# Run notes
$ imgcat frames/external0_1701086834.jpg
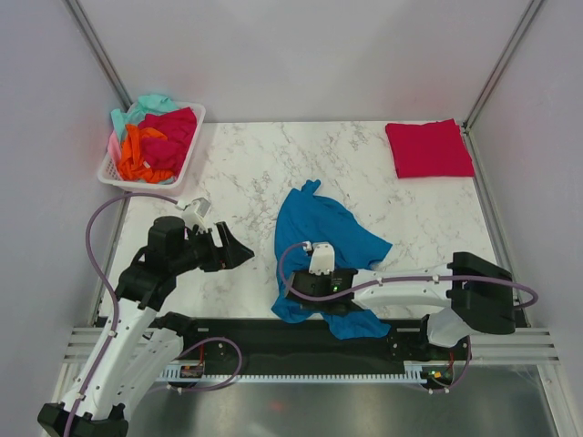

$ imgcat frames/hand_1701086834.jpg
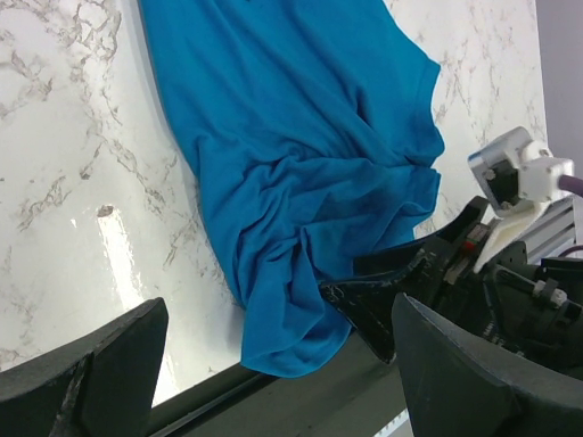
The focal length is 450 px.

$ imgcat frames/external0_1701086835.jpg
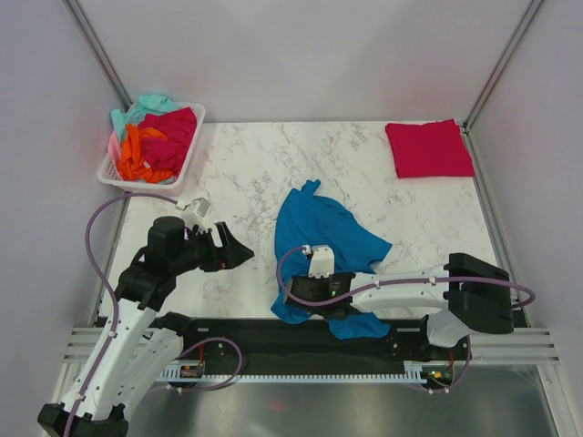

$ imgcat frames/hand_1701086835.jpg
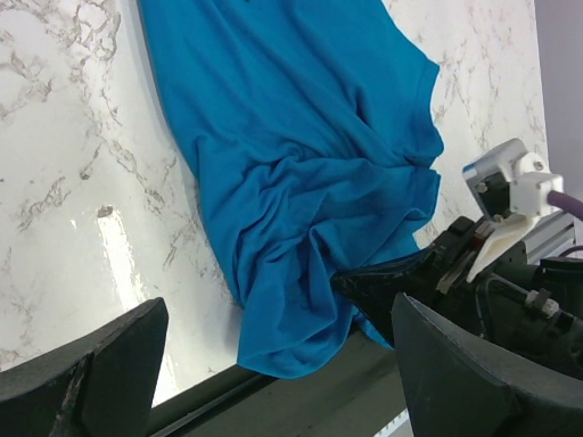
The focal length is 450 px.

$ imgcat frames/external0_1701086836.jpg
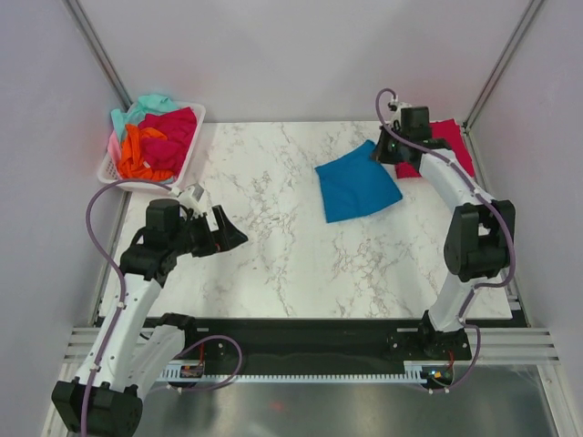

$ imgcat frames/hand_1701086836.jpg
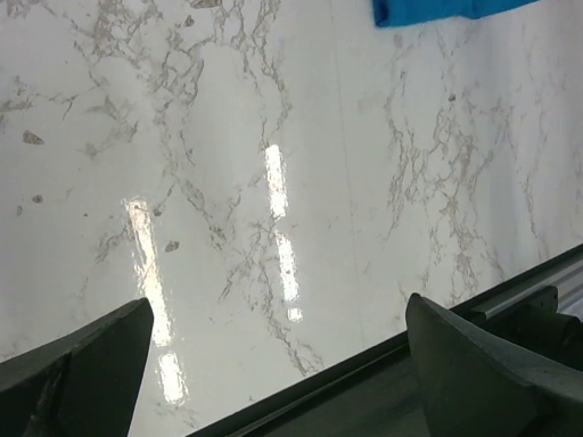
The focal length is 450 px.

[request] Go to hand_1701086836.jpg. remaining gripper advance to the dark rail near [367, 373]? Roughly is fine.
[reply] 10 cm
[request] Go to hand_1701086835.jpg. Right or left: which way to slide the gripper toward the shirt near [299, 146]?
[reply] right
